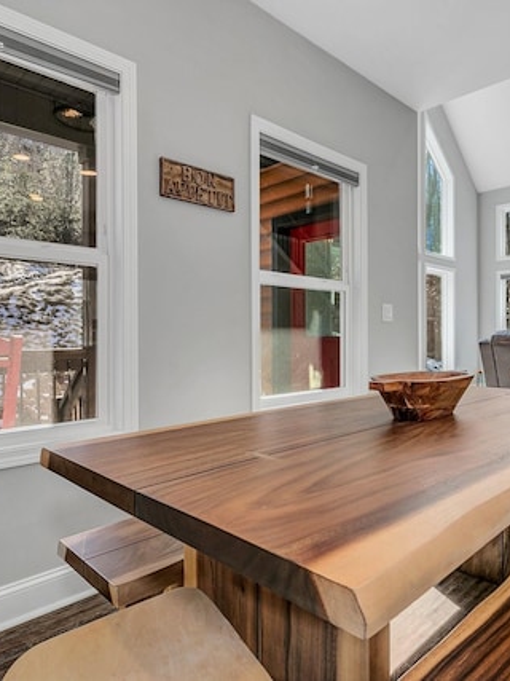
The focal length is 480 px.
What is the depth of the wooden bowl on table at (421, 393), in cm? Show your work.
Opposite edges: (368, 385), (472, 382)
Actual size ≈ 27.0 cm
Size in the image = √((472 − 368)² + (385 − 382)²) = 104 px
Distance = focal length × actual size / size in the image = 480 × 27.0 / 104 = 124.6 cm
